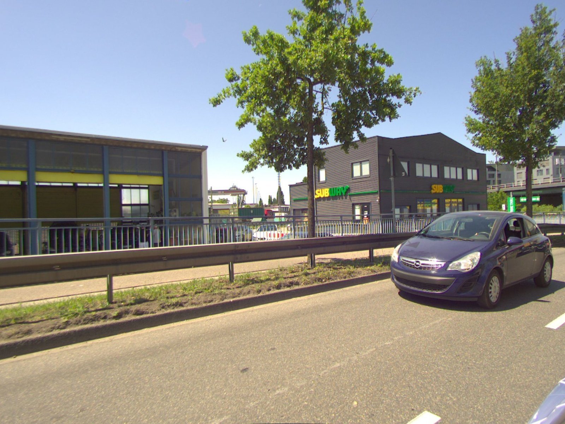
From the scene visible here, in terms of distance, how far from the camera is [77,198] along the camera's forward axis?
26.7 meters

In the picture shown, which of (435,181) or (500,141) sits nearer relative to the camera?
(500,141)

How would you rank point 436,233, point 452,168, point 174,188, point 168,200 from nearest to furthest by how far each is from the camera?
point 436,233 → point 168,200 → point 174,188 → point 452,168

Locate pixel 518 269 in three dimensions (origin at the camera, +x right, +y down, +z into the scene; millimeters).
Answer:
(3944, 924, 5798)

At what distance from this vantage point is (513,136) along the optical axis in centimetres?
1399

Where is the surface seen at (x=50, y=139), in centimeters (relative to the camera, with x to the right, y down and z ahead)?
(-1110, -336, 1698)

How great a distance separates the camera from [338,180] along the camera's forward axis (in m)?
28.6

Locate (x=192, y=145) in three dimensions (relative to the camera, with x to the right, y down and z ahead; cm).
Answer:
(-526, -373, 2054)

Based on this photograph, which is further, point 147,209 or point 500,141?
point 147,209

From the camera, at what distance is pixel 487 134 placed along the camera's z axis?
548 inches

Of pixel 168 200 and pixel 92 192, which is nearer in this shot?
pixel 168 200

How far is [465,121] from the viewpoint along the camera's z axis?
54.6ft

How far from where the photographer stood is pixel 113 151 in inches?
736

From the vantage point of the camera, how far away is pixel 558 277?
7655mm

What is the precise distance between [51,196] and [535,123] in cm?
2920

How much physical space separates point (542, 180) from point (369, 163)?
69.2 meters

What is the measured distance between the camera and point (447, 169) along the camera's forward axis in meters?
31.4

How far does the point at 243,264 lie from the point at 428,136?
84.0 feet

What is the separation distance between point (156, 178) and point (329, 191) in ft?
47.2

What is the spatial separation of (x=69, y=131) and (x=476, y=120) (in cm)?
1934

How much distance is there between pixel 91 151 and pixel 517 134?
19788 mm

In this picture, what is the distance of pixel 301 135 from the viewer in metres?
9.10

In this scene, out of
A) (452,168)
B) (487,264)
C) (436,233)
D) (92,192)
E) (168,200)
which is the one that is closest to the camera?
(487,264)
